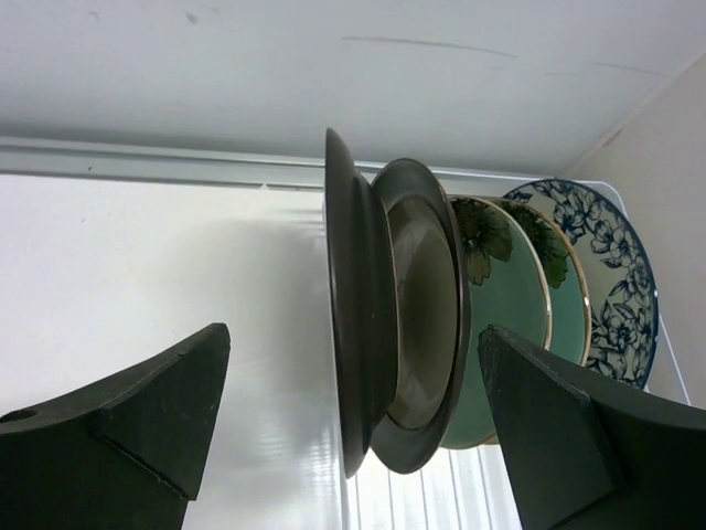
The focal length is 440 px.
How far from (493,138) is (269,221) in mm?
295

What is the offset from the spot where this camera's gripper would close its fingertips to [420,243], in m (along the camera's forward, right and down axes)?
(0.135, 0.042, -0.039)

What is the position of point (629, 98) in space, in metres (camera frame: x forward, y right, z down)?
(0.492, 0.308, -0.197)

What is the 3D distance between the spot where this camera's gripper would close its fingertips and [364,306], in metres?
0.061

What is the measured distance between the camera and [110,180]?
0.437 meters

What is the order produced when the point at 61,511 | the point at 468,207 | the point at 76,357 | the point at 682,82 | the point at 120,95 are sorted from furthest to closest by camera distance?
the point at 682,82 → the point at 120,95 → the point at 76,357 → the point at 468,207 → the point at 61,511

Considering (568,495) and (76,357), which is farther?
(76,357)

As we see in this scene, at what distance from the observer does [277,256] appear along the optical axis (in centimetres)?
45.0

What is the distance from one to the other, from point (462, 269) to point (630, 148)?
1.414 feet

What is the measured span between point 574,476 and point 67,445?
9.0 cm

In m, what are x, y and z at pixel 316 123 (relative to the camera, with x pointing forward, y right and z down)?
(0.481, -0.050, -0.163)

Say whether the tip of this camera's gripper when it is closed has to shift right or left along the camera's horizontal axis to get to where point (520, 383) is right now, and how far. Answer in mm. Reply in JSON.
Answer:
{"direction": "right", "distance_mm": 44}

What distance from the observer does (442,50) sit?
410 millimetres

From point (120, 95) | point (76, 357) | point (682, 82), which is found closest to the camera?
point (76, 357)

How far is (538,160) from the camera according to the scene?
0.587 metres

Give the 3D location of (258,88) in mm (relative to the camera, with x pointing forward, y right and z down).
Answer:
(431, -102, -181)

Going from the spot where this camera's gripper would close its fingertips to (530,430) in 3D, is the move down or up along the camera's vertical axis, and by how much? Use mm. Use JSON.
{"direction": "down", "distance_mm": 18}

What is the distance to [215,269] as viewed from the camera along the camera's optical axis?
1.408 ft

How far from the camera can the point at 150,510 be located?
9.2 centimetres

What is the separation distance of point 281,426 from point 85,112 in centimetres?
36.7

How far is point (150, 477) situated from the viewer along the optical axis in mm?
92

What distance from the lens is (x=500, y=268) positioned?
12.47 inches

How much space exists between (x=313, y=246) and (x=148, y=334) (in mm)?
180

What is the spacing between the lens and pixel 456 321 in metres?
0.242

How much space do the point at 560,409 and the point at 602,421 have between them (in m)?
0.015

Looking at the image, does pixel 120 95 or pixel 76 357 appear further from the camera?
pixel 120 95
